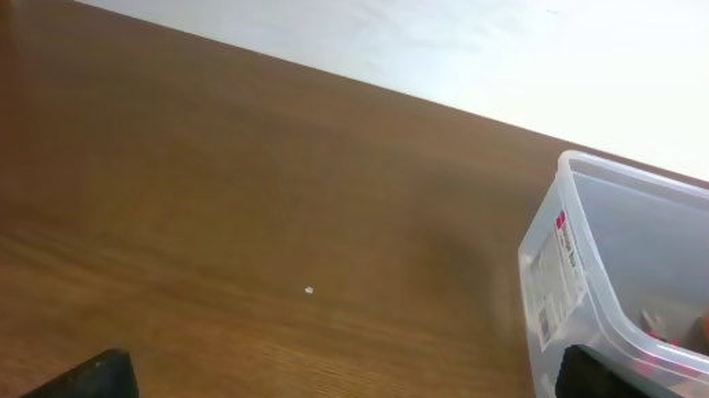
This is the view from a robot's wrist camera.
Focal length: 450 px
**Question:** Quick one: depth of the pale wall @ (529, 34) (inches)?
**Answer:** The depth is 21.5 in.

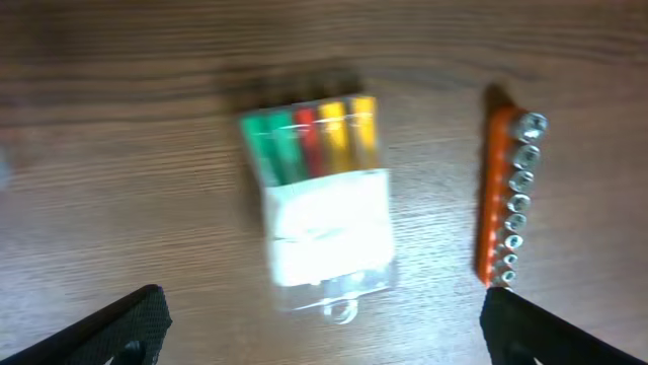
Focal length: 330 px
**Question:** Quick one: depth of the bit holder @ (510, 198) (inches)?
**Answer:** The depth is 7.4 in.

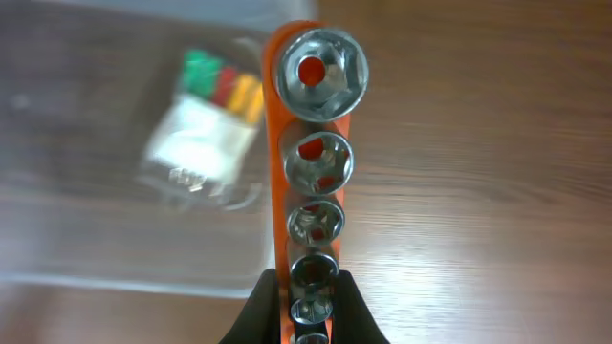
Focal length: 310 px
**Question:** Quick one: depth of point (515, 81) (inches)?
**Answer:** The depth is 10.7 in.

